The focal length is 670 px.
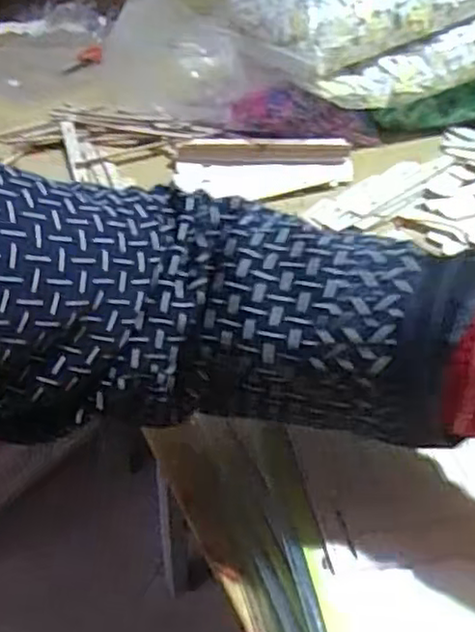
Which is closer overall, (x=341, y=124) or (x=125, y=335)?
(x=125, y=335)

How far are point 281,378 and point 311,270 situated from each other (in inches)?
1.97

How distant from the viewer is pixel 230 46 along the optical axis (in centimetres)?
79.4

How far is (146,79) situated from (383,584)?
2.636ft

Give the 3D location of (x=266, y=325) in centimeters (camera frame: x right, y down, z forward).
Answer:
(1.3, 0.4, 29.6)

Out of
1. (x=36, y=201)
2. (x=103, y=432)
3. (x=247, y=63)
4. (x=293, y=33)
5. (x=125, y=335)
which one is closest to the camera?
(x=36, y=201)

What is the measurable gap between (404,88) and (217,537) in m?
0.583

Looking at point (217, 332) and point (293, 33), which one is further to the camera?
point (293, 33)

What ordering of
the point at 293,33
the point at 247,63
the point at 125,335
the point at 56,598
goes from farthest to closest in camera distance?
the point at 56,598 → the point at 247,63 → the point at 293,33 → the point at 125,335

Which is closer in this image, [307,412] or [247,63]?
[307,412]

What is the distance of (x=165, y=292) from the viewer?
30.2 cm

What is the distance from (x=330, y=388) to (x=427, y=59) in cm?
59.7

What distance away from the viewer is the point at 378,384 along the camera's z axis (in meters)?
0.282

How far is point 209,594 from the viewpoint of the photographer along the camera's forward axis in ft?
3.648

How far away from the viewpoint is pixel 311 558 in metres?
0.322

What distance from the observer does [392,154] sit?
80.9 centimetres

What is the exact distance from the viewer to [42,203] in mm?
265

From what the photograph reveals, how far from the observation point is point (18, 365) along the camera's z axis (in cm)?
27.8

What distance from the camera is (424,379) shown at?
0.273 metres

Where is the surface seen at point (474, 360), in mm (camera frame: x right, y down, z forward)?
(93, 17, 265)

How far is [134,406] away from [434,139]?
25.49 inches

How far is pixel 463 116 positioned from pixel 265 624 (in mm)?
723

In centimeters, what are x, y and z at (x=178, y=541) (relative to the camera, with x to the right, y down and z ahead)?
(-9.9, 37.6, 113.3)
